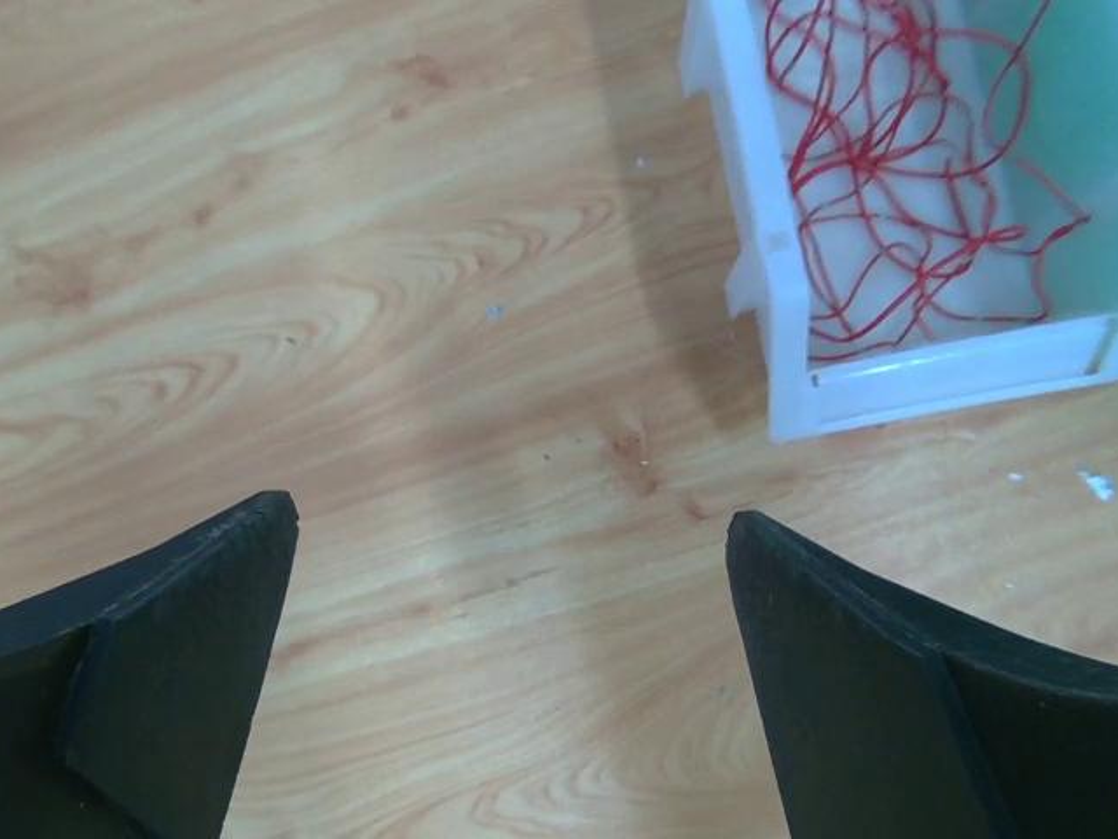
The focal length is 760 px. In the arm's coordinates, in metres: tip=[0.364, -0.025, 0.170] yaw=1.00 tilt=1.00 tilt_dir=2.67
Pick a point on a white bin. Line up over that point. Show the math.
White bin: at (1113, 130)
Going straight down, the gripper lands at: (571, 520)
Error right in the image ≈ 0.166 m
Error up in the image ≈ 0.117 m
Image right, in the arm's axes = (cos(yaw), sin(yaw)) = (cos(1.00), sin(1.00)) = (0.540, 0.841)
Image up, in the arm's axes = (-sin(yaw), cos(yaw)) = (-0.841, 0.540)
Move = error right × image right + error up × image up = 0.166 × (0.540, 0.841) + 0.117 × (-0.841, 0.540) = (-0.009, 0.203) m
New position = tip + move = (0.364, -0.025) + (-0.009, 0.203) = (0.355, 0.178) m
Distance to move = √((-0.009)² + 0.203²) = 0.203 m
Already lined up (within 0.02 m)? 0.203 ≥ 0.02, so no
